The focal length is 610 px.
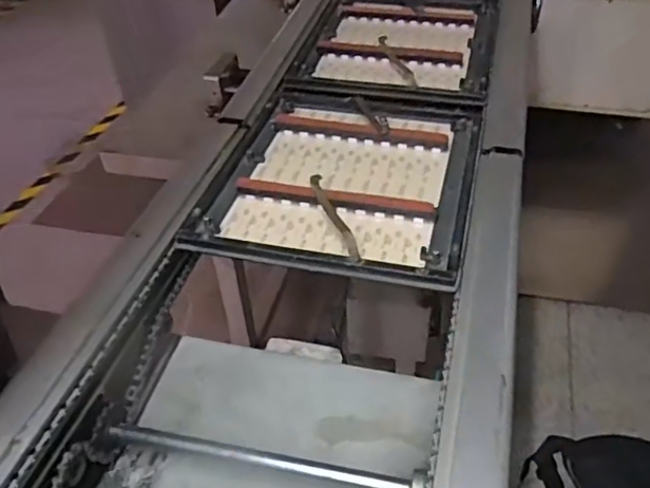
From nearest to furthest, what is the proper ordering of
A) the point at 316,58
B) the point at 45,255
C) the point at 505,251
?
the point at 505,251, the point at 316,58, the point at 45,255

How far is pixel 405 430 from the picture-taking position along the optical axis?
0.56 metres

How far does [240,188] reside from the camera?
0.65m

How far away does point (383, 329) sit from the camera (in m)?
1.00

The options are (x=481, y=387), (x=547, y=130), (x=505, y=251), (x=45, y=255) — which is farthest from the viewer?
(x=547, y=130)

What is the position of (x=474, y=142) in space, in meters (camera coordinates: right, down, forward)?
(0.174, -0.119, 0.709)

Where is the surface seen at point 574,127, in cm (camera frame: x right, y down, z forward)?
(89.0, -41.6, 214.9)

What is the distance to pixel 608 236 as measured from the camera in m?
1.88

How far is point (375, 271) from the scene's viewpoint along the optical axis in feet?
1.86

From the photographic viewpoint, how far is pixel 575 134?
7.066 ft

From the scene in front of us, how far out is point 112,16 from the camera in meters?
1.71

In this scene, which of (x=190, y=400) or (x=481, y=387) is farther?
(x=190, y=400)

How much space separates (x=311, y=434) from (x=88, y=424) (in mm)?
191

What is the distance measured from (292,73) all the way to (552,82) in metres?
1.17

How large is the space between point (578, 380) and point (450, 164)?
0.89 metres

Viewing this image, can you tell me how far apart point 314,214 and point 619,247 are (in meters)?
1.55

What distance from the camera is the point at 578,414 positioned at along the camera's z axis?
130.5 cm

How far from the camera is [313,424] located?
574 millimetres

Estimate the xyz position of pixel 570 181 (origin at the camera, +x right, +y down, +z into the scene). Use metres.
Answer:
(0.908, -0.233, 2.231)

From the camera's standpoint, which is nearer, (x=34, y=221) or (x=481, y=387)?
(x=481, y=387)

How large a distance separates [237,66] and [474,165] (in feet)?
1.60

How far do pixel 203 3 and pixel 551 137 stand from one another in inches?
52.19

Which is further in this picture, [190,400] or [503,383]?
[190,400]
